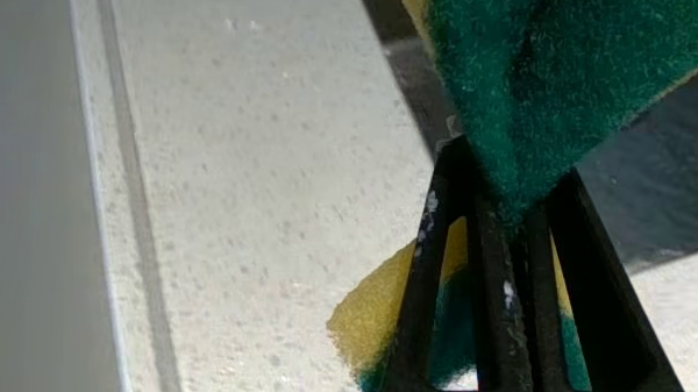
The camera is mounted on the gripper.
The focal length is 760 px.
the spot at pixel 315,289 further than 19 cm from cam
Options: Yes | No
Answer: Yes
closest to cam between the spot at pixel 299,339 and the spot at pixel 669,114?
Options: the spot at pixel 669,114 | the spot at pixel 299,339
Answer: the spot at pixel 299,339
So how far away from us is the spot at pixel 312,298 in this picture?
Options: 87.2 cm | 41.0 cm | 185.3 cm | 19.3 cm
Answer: 41.0 cm
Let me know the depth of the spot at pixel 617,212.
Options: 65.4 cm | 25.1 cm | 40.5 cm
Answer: 65.4 cm
